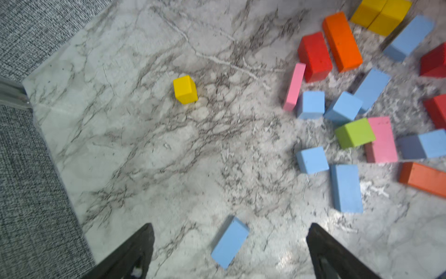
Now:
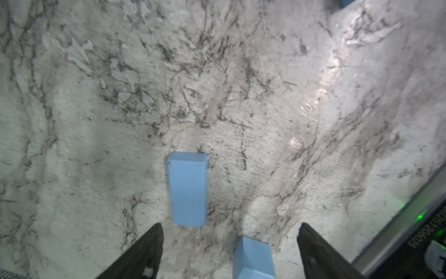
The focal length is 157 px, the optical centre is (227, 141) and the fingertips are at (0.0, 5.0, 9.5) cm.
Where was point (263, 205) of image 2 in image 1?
out of view
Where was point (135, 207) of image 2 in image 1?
[190, 230]
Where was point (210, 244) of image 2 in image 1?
out of view
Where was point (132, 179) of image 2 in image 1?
[203, 214]
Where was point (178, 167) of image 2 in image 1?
[233, 227]
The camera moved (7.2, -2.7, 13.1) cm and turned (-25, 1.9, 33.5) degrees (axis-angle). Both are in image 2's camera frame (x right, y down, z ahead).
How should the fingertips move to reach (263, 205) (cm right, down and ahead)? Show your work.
In image 1: out of view, so can't triangulate
Estimated depth ≈ 14.3 cm
Right of the camera ≈ 3.2 cm
Down from the camera ≈ 5.5 cm
From the fingertips = (right, down, depth) - fingertips = (3.2, 5.5, 14.3) - (0.0, 5.0, 9.5) = (3.2, 0.5, 4.8) cm
Between the fingers? no
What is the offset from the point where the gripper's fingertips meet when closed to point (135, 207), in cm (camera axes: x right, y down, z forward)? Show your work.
In image 1: (190, 230)
Lens distortion: small
Corrected for the turn = (190, 230) rotated by (25, -1.9, -33.5) degrees = (220, 163)
Shift in x = 220 - 135 = 85 px
Pixels from centre = 220 - 227 = -7 px
Depth = (focal length · move right - pixels from centre · move ahead) / shift = (157 · 7.2 - (-7) · 13.1) / 85 = (1130.4 - (-91.7)) / 85 = 1222.1 / 85 = 14.4 cm
Right of the camera ≈ -8.5 cm
Down from the camera ≈ 5.7 cm
From the fingertips = (right, down, depth) - fingertips = (-8.5, 5.7, 14.4) - (0.0, 5.0, 9.5) = (-8.5, 0.7, 4.9) cm
Between the fingers? no
